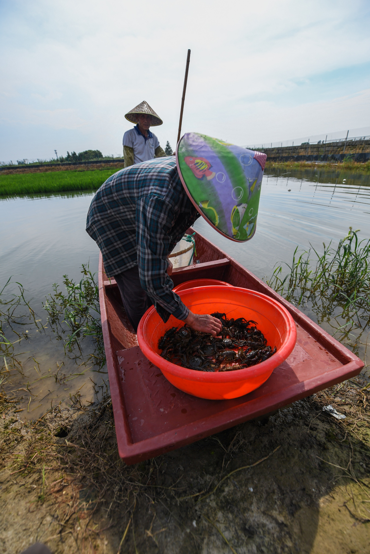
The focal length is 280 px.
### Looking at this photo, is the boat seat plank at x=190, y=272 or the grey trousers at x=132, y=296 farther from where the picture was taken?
The boat seat plank lies farther out.

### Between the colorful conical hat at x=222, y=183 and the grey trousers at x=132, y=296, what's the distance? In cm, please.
About 83.8 centimeters.

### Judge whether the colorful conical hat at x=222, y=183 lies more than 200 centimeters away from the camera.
no

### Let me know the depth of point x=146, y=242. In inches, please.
Estimated at 37.1 inches.

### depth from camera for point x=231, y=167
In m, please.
Roughly 0.886 meters from the viewpoint.

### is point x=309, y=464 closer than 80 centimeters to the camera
no

